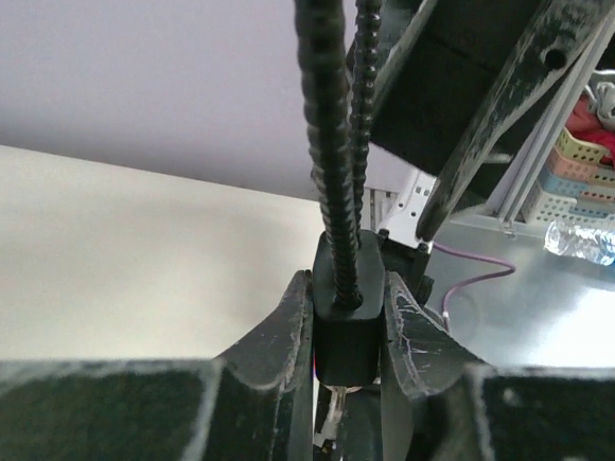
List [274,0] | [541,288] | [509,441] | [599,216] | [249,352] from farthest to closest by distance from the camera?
[599,216] > [541,288] > [274,0] > [249,352] > [509,441]

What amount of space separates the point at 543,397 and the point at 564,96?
0.766 m

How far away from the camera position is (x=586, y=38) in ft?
0.472

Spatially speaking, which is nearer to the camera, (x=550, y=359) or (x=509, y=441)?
(x=509, y=441)

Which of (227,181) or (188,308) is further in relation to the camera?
(227,181)

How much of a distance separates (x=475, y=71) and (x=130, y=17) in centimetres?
65.1

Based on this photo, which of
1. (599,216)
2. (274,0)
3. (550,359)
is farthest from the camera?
(599,216)

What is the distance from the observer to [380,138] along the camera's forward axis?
0.196 meters

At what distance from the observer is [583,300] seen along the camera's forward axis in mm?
688

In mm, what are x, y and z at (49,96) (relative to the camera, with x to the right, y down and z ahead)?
(-413, -216, 780)

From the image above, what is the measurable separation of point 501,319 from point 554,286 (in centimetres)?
14.2

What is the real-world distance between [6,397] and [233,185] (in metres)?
0.836

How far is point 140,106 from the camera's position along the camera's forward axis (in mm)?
776

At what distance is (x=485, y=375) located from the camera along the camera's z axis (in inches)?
1.32

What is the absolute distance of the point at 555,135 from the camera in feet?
2.281

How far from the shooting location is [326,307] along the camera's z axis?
0.112 meters

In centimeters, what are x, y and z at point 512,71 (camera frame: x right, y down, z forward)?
(6.8, -5.3, 14.4)

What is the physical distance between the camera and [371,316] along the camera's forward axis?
108 millimetres

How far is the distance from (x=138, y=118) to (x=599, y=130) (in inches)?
29.93

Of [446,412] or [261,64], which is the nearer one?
[446,412]

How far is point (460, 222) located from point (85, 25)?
0.674m

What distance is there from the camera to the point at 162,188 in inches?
30.30

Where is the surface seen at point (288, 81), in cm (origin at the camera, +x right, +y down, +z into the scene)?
(-2.7, -23.5, 72.1)
